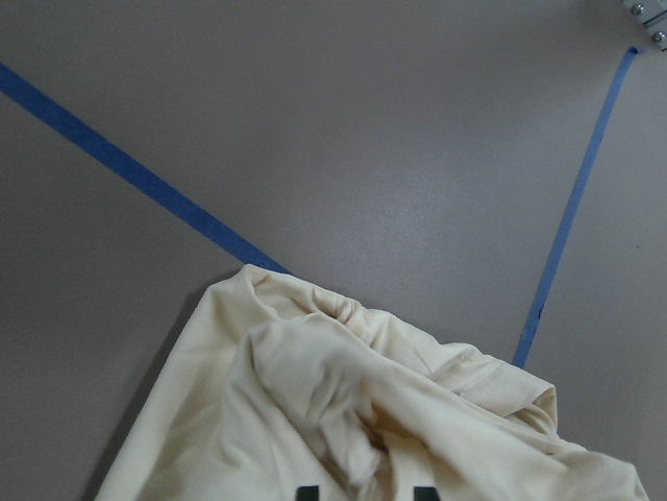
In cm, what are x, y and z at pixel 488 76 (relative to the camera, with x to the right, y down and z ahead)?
(10.4, -11.9, 32.7)

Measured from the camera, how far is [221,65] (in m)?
0.241

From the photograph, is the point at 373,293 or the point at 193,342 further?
the point at 373,293

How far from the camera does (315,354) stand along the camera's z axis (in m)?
0.219

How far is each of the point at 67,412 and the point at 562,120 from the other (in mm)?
355

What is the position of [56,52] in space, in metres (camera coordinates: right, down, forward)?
(-0.119, -0.086, 0.208)

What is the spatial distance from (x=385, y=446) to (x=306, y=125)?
16.9 centimetres

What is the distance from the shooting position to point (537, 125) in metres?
0.341

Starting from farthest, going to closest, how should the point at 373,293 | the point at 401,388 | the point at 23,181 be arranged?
the point at 373,293 > the point at 401,388 > the point at 23,181

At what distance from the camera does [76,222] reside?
20.1cm

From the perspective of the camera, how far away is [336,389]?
227mm

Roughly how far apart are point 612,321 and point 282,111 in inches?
10.62

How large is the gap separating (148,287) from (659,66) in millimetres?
464

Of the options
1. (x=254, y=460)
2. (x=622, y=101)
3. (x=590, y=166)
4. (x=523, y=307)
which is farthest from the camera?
(x=622, y=101)

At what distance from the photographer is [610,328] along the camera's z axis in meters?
0.340

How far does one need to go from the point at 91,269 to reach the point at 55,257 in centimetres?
1.4

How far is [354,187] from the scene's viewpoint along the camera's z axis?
0.869 ft

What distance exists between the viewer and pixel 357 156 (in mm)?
269

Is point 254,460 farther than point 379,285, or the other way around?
point 379,285

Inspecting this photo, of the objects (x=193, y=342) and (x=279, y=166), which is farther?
(x=279, y=166)

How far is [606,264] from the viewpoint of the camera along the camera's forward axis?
34.9 cm

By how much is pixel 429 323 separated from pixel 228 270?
11.7cm

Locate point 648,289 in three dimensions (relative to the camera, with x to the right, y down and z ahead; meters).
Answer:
(0.239, 0.028, 0.368)
